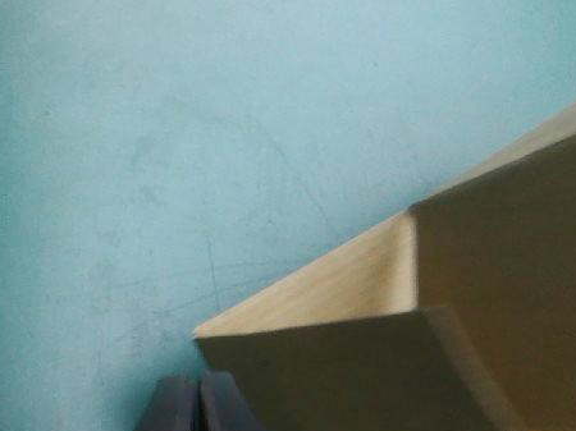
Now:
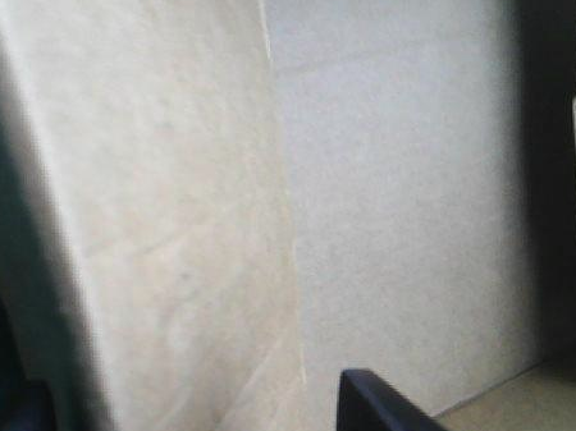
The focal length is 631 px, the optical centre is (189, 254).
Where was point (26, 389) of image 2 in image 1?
on the gripper
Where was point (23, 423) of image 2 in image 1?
on the gripper
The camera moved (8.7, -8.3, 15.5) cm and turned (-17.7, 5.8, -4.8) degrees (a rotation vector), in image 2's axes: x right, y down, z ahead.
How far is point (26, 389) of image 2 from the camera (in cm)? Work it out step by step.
Match in image 1: it moves with the camera, so can't triangulate
Depth ≈ 11.0 cm
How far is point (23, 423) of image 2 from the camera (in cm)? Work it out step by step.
Match in image 1: it moves with the camera, so can't triangulate
Depth ≈ 9.9 cm
